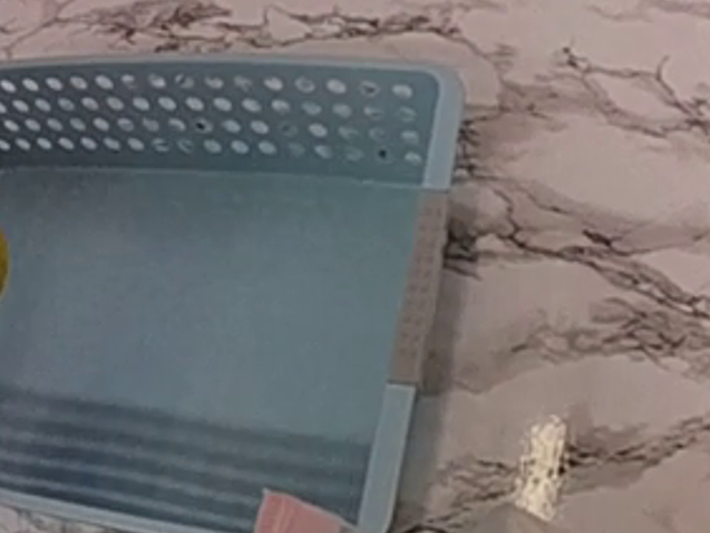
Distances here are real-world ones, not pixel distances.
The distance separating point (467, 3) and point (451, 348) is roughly 0.221 meters.
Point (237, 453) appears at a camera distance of 0.377 meters.
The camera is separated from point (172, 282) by 0.426 meters.
